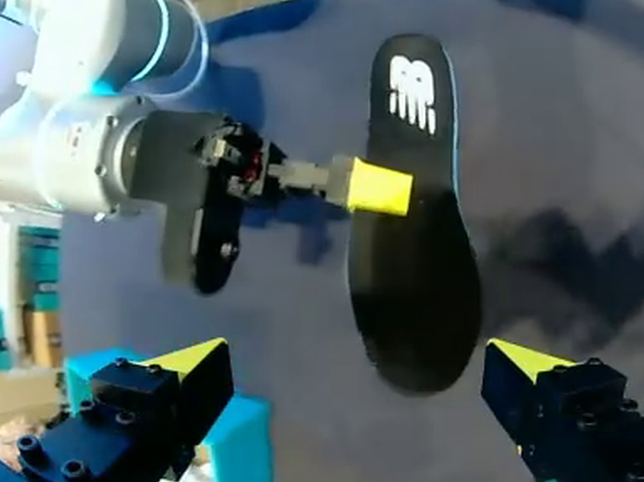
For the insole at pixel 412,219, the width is 0.066 meters.
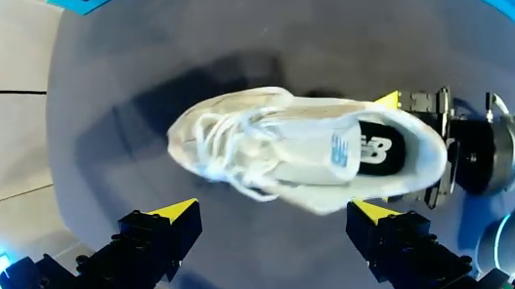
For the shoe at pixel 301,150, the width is 0.091 meters.
